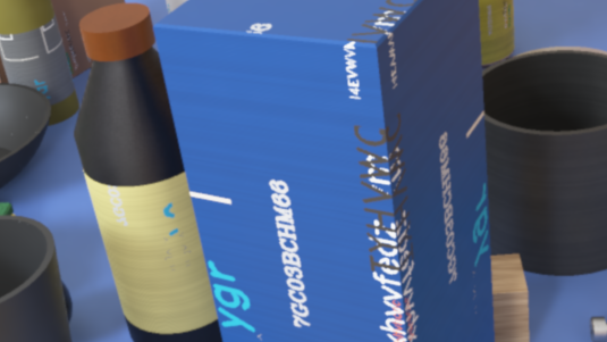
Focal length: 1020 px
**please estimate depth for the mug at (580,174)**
46.7 cm

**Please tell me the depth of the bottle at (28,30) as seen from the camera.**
66.6 cm

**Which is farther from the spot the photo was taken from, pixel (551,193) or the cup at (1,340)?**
pixel (551,193)

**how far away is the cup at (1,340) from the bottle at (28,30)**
32.8 cm

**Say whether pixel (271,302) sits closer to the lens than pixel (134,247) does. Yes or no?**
yes

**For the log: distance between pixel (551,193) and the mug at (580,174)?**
1.6 cm

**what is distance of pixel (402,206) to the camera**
31.4 cm

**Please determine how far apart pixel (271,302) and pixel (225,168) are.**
5.4 cm

